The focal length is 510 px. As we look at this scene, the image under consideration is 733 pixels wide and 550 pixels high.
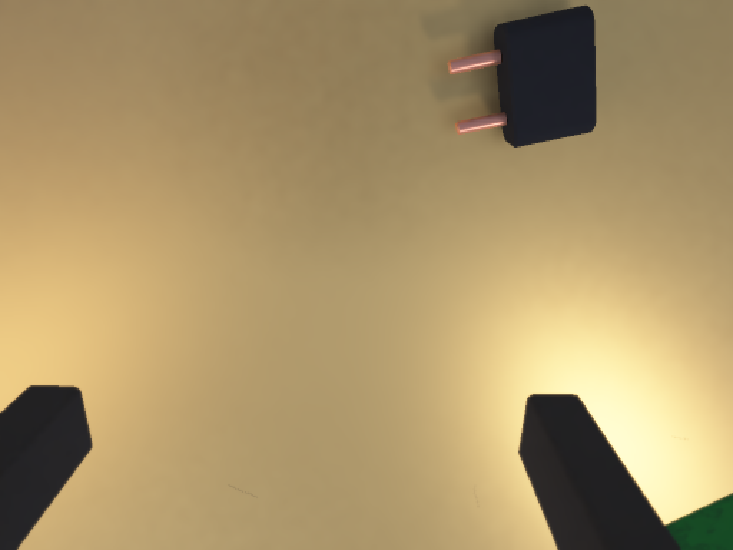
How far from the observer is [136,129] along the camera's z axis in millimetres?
177

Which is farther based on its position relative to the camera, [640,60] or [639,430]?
[639,430]

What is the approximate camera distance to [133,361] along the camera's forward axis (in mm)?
217

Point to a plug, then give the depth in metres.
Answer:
[540,78], 0.154 metres

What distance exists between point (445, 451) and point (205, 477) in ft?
0.378

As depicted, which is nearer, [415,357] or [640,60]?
[640,60]

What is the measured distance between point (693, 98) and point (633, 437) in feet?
0.487

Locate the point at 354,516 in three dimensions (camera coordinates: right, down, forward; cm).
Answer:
(-0.6, 12.1, 25.5)

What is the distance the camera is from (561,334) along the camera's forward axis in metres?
0.212

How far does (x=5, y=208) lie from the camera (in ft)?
0.620

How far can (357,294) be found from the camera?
0.204m

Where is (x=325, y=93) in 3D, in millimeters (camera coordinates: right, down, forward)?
(-14, -61, 172)

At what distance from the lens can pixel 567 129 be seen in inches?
6.32

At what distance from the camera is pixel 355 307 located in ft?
0.676

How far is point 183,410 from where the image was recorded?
228 millimetres

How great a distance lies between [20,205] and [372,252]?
132 mm

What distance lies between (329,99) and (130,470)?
0.639ft
